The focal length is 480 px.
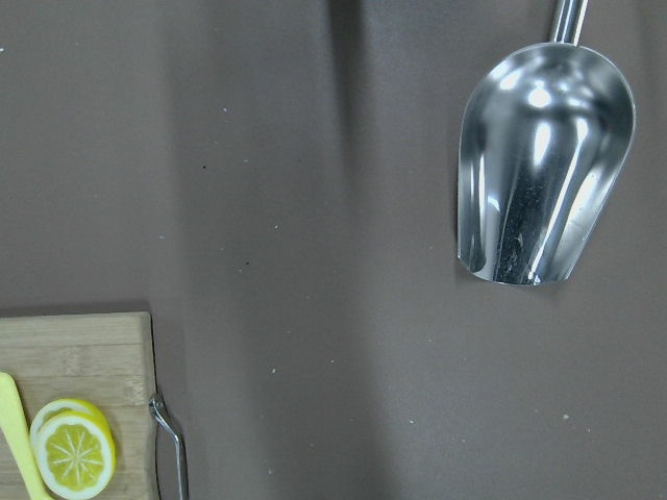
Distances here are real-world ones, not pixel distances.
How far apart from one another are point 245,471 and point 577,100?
333mm

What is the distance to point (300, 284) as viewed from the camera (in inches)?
13.53

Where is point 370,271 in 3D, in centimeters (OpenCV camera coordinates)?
(2.5, 1.6, 33.8)

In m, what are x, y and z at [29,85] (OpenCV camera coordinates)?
(-0.231, -0.123, 0.363)

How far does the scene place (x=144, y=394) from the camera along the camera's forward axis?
0.342m

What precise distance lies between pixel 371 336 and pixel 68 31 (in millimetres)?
318

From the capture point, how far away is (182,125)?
0.350 meters

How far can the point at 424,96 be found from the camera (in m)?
0.330

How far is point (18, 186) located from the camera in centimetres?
36.6

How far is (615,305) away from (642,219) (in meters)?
0.060

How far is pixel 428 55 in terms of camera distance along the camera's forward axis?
0.329 metres

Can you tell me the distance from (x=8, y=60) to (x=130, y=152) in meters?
0.121

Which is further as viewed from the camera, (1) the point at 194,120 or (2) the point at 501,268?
(1) the point at 194,120

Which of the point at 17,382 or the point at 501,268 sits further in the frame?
the point at 17,382

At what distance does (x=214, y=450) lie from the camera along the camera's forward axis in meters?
0.354

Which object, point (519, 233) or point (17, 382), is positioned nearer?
point (519, 233)

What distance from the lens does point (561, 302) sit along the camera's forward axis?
0.324 m

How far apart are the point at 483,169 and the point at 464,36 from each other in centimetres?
9.8

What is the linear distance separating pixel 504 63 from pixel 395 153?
0.088 metres

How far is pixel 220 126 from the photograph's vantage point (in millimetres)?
347

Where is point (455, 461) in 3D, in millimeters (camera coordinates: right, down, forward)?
(84, 149, 335)
